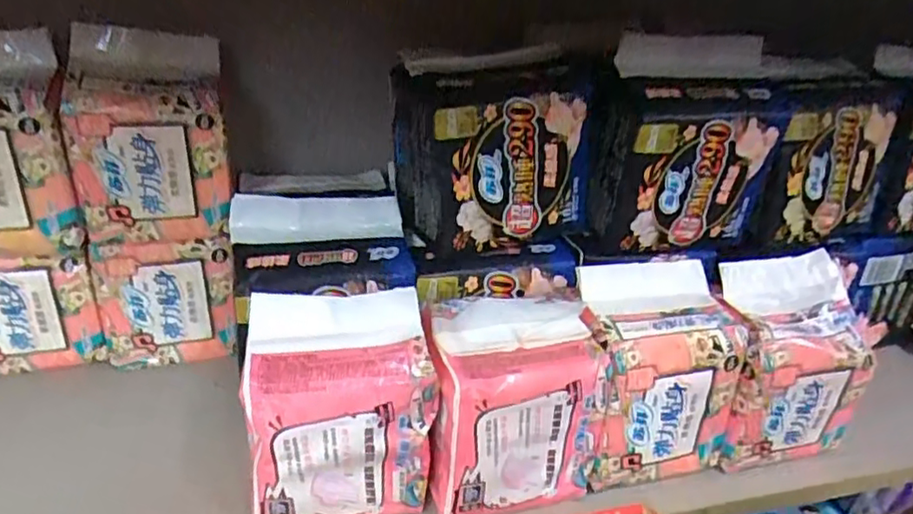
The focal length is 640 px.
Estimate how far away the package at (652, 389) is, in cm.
41.4
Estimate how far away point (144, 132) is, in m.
0.413
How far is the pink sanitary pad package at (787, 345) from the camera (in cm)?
42.9
